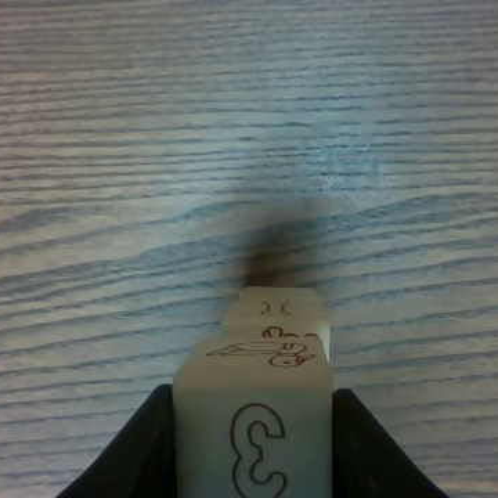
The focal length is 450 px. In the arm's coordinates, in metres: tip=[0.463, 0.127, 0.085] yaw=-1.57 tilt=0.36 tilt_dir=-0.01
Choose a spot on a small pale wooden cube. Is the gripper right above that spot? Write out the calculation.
Small pale wooden cube: at (252, 385)
Going straight down, the gripper lands at: (267, 411)
Offset right in the image: about -0.003 m
Offset up in the image: about 0.011 m
Image right, in the arm's axes = (cos(yaw), sin(yaw)) = (cos(-1.57), sin(-1.57)) = (0.001, -1.000)
Image up, in the arm's axes = (-sin(yaw), cos(yaw)) = (1.000, 0.001)
Move = offset right * image right + offset up * image up = -0.003 * (0.001, -1.000) + 0.011 * (1.000, 0.001) = (0.011, 0.003) m
Target = tip + move = (0.463, 0.127) + (0.011, 0.003) = (0.474, 0.130) m
Length of the move = sqrt(0.011^2 + 0.003^2) = 0.011 m
Lined up (within 0.02 m)? 0.011 < 0.02, so yes
